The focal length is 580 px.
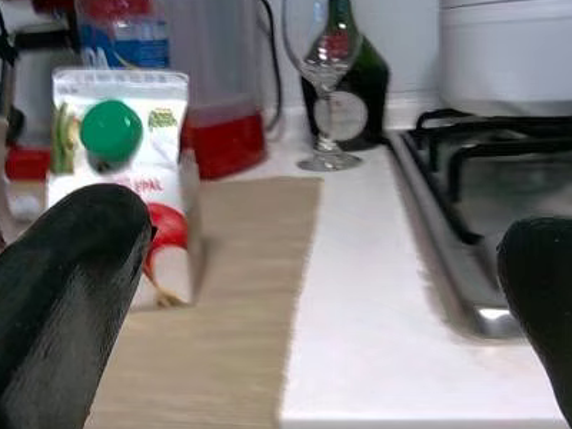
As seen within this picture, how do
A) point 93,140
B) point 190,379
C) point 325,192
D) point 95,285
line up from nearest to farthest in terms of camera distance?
point 95,285 < point 190,379 < point 93,140 < point 325,192

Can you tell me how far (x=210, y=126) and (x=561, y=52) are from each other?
304 millimetres

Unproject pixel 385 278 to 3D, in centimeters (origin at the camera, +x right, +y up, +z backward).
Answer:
(5.1, -3.3, -30.3)

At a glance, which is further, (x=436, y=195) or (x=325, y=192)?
(x=325, y=192)

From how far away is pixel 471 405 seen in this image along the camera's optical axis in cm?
20.0

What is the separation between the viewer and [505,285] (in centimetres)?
10.5

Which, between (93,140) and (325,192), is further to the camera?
(325,192)

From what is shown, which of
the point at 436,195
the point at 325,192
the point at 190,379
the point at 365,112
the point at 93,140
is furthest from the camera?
the point at 365,112

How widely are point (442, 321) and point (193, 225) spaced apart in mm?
127

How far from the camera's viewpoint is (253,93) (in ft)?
1.93

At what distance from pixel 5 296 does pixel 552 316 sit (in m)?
0.08

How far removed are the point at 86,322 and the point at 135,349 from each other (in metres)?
0.18

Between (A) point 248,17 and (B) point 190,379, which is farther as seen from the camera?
(A) point 248,17

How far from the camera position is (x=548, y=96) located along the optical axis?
465 millimetres

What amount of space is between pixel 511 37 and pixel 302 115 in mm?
300

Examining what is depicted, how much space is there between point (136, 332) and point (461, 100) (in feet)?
1.25

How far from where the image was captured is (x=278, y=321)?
0.861 feet

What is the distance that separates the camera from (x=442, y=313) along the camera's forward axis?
26.0 cm

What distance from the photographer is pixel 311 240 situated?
365 mm

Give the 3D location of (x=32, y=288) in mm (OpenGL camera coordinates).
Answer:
(-29, -8, -66)

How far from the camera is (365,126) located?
0.62 metres

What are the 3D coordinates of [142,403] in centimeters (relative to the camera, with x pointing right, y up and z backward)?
(-5.1, -6.8, -21.1)

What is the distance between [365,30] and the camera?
691 millimetres
